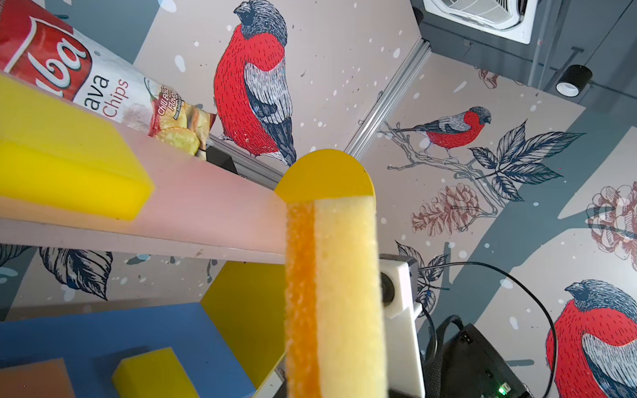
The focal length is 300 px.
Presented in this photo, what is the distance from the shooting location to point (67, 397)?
30.6 centimetres

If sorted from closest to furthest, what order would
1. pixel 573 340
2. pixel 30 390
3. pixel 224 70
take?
pixel 30 390 < pixel 224 70 < pixel 573 340

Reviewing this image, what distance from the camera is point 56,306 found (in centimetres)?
54.0

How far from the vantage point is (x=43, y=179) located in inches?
5.76

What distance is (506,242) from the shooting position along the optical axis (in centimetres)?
66.0

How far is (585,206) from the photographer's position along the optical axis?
1.983 ft

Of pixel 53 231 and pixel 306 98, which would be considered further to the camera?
pixel 306 98

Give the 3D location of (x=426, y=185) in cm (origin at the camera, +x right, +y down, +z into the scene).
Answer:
(28.4, -3.3, 77.6)

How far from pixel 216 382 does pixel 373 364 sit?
47.7cm

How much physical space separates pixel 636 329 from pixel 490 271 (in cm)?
25.2

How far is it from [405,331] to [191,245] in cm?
15.7

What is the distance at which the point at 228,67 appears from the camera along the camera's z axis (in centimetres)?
53.5

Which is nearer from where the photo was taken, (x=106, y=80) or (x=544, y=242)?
(x=106, y=80)

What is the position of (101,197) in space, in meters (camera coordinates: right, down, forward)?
(-0.120, 0.000, 0.169)

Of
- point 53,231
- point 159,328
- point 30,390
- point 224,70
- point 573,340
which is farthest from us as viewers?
point 573,340

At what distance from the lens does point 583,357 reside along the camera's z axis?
564mm

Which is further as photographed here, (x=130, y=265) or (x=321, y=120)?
(x=321, y=120)

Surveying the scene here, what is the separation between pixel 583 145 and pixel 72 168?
2.763 ft

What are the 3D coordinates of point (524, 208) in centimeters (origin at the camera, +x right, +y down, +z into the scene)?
(46.3, 2.0, 65.6)

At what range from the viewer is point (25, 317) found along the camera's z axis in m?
0.511

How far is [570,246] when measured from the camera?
60.5 centimetres

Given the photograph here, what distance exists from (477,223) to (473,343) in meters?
0.526

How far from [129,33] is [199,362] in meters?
0.467
